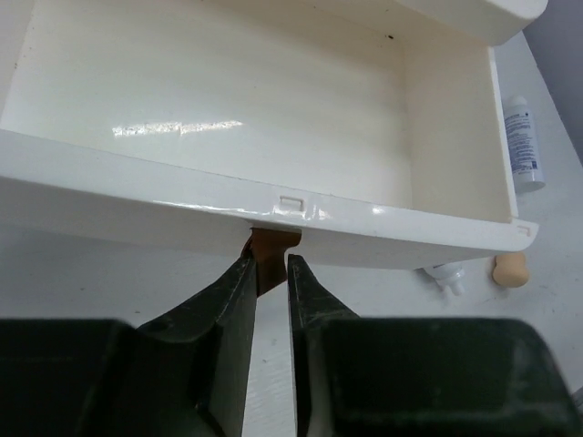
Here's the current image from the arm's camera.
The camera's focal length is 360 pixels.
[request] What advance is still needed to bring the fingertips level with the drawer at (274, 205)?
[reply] 0.5 centimetres or so.
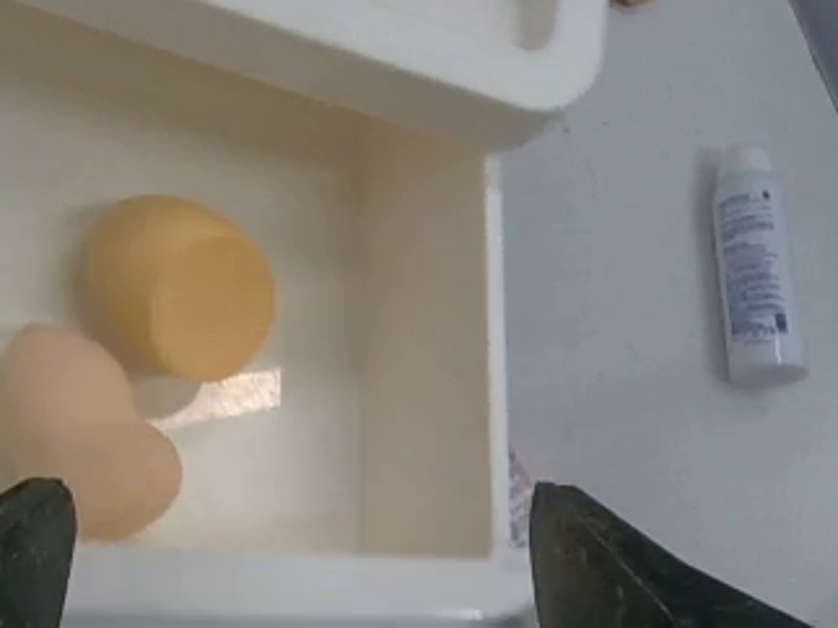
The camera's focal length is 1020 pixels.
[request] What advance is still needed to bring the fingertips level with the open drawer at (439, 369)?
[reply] 9.1 centimetres or so.
